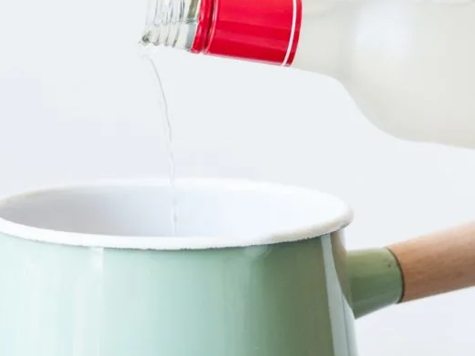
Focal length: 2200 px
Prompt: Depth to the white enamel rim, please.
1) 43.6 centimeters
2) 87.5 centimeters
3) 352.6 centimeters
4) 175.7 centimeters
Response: 2) 87.5 centimeters

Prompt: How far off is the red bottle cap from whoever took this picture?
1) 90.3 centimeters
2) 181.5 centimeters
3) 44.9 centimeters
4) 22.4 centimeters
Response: 1) 90.3 centimeters

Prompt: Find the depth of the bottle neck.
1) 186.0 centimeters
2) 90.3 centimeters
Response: 2) 90.3 centimeters

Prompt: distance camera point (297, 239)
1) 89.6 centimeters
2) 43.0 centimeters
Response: 1) 89.6 centimeters

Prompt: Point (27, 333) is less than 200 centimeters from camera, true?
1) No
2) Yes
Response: 2) Yes

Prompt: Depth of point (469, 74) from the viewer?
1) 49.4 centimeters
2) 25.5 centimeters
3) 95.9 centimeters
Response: 3) 95.9 centimeters

